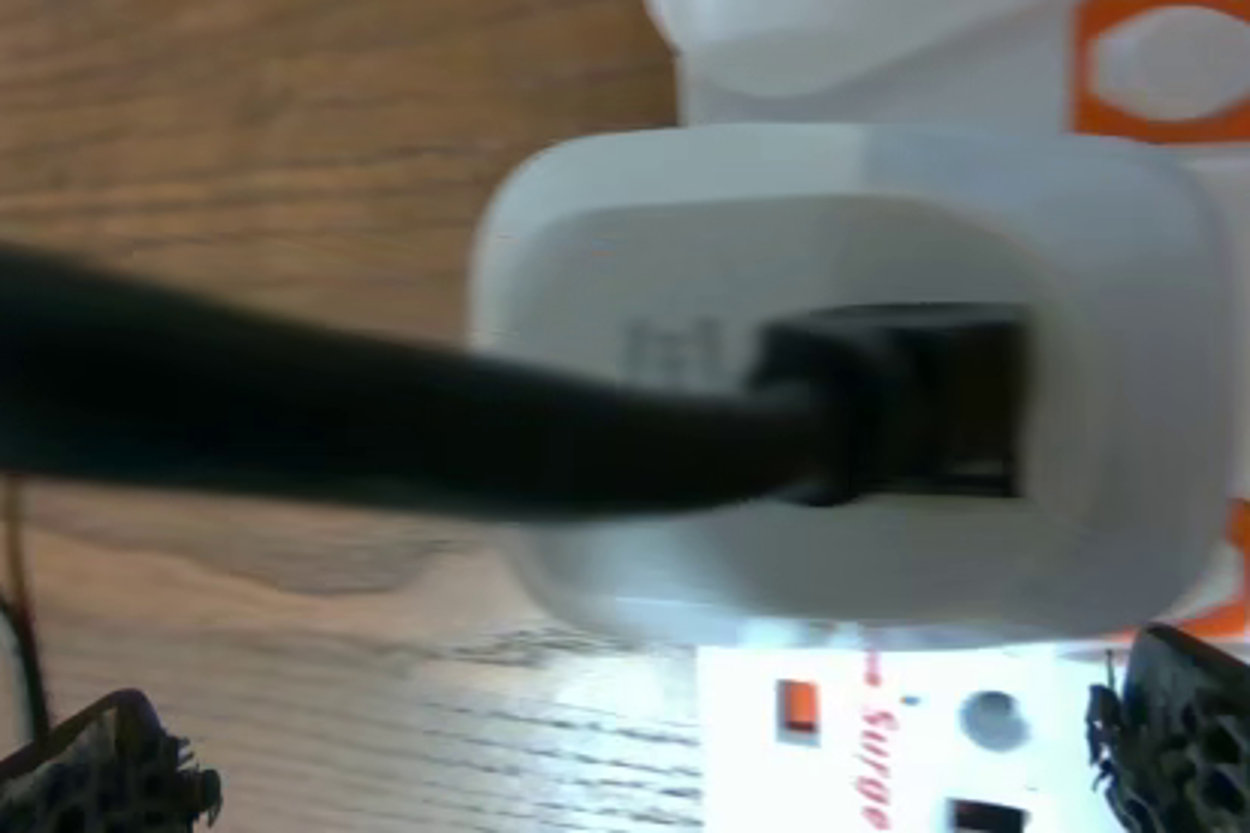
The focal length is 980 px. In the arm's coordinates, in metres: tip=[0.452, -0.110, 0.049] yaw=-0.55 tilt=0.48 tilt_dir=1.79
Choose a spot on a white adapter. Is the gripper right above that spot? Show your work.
White adapter: pixel (671, 236)
Spot straight below the gripper: (695, 631)
Error right in the picture: about 0.007 m (measured in the arm's xy plane; from this camera angle, the point appears left of the landing spot)
Error up in the picture: about 0.049 m
Picture right, in the arm's axes = (cos(yaw), sin(yaw)) = (cos(-0.55), sin(-0.55)) = (0.853, -0.523)
Picture up, in the arm's axes = (-sin(yaw), cos(yaw)) = (0.523, 0.853)
Move = error right * picture right + error up * picture up = 0.007 * (0.853, -0.523) + 0.049 * (0.523, 0.853) = (0.032, 0.038) m
Goal = tip + move = (0.452, -0.110) + (0.032, 0.038) = (0.484, -0.072) m
Length of the move = sqrt(0.032^2 + 0.038^2) = 0.050 m
Lined up (within 0.02 m)? 0.050 >= 0.02, so no
